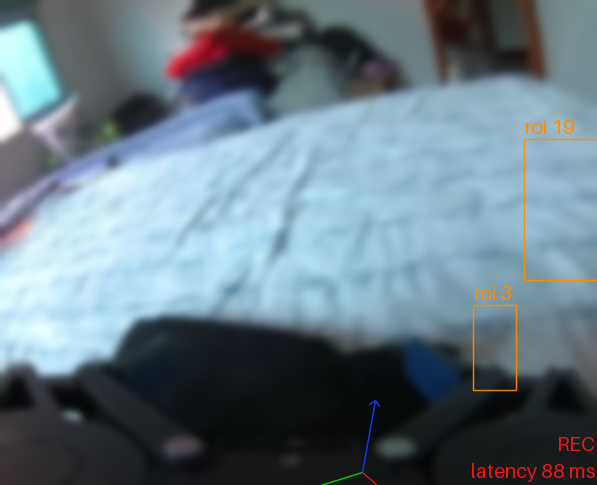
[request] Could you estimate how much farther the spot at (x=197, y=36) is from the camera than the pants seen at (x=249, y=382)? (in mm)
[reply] 1843
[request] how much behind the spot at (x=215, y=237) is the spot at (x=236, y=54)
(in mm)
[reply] 1407
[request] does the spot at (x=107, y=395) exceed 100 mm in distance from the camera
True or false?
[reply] False
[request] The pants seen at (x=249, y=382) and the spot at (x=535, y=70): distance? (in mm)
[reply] 1615
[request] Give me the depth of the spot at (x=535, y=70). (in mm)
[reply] 1140
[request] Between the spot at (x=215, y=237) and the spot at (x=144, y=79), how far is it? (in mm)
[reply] 2987
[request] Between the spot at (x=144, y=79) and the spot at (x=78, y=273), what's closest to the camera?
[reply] spot at (x=78, y=273)
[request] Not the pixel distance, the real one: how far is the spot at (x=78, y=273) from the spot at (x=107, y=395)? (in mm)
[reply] 476
